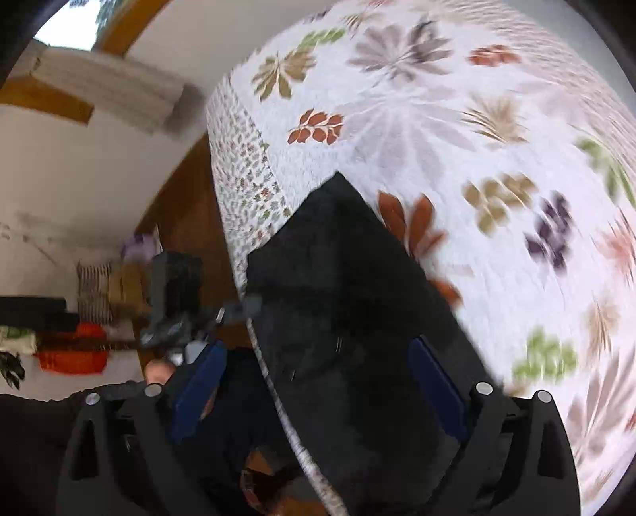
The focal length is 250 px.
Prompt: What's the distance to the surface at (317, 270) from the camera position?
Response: 246 mm

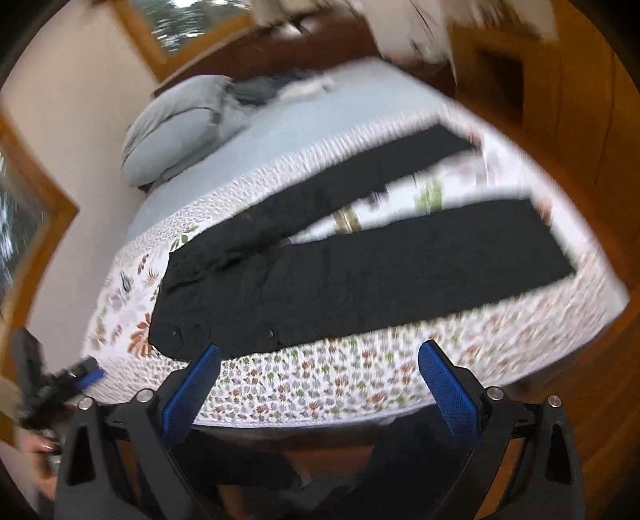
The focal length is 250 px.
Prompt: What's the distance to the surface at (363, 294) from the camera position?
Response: 415 mm

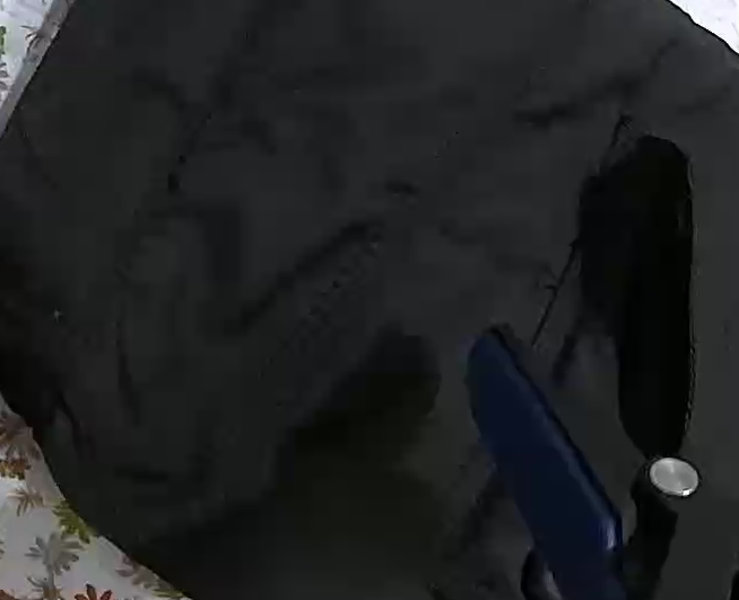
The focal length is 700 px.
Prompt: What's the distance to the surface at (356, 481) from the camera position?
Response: 138 mm

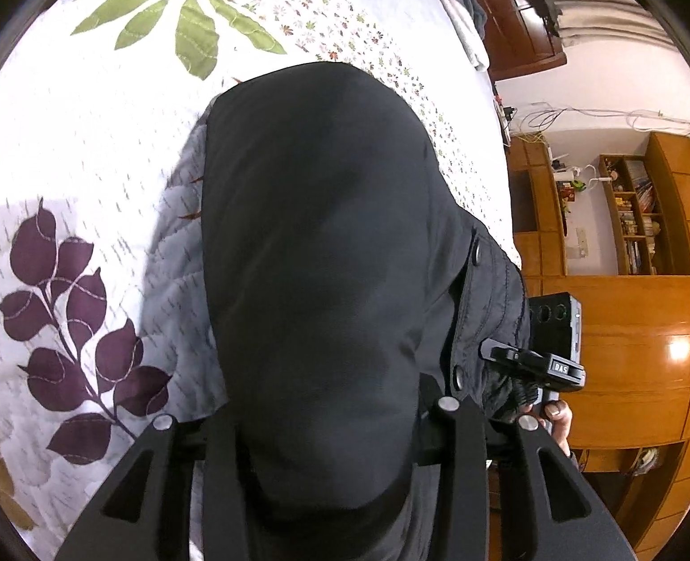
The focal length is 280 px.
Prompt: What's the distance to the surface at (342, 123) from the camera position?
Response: 81 mm

